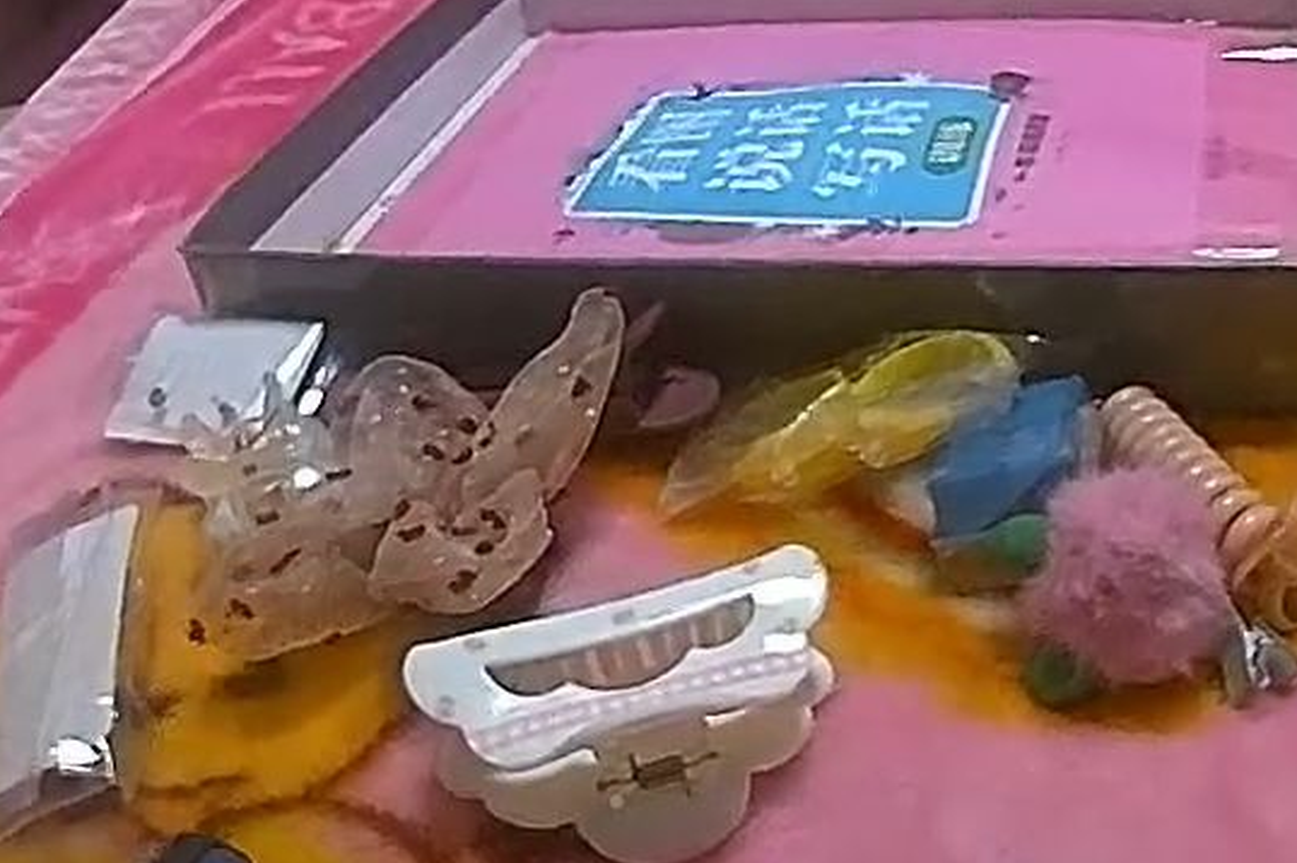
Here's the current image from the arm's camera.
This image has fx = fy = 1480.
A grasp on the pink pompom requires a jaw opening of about 3.6 cm.
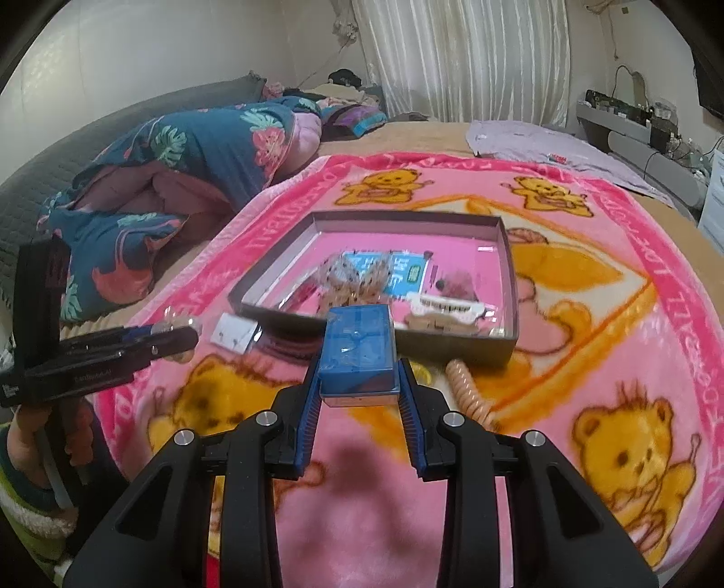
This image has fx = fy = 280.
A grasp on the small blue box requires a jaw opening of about 3.0 cm.
